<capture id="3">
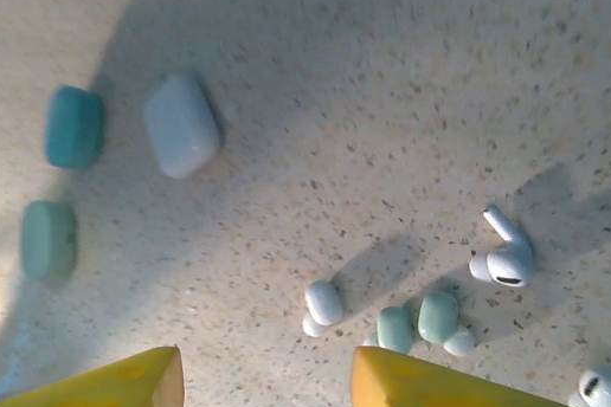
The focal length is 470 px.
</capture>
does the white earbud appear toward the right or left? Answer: right
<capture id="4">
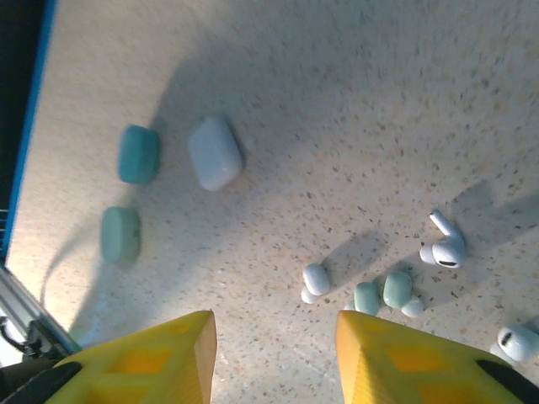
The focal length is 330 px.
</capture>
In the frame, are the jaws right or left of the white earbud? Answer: left
